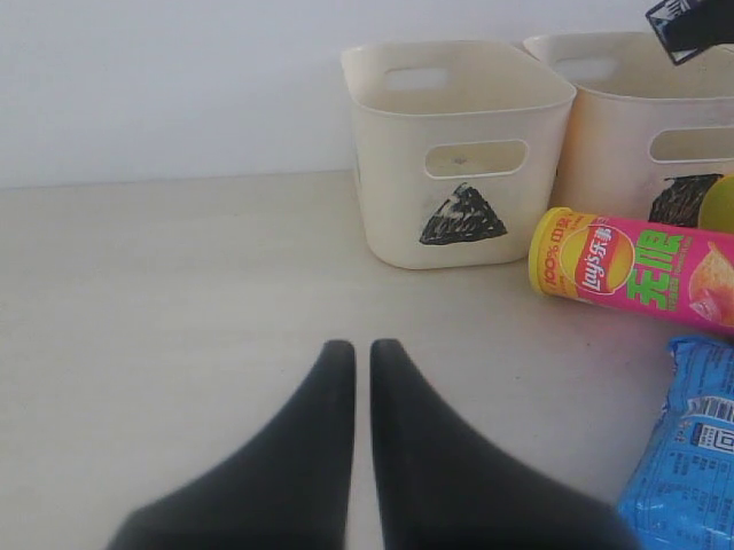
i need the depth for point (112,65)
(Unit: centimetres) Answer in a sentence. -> The camera sees point (112,65) at a depth of 60.9 cm.
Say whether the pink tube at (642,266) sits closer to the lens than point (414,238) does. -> Yep.
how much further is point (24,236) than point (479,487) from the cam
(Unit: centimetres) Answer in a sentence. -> Along the viewing axis, point (24,236) lies beyond point (479,487) by 50.6 cm.
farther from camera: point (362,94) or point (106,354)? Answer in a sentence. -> Measured from the camera, the farther of point (362,94) and point (106,354) is point (362,94).
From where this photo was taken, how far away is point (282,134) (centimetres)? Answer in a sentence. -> The picture puts point (282,134) at a depth of 66.5 cm.
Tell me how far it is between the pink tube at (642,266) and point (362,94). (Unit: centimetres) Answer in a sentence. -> The estimated distance from point (362,94) to the pink tube at (642,266) is 36.7 cm.
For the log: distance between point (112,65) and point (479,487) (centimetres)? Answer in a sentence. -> From point (112,65) to point (479,487) it is 65.4 cm.
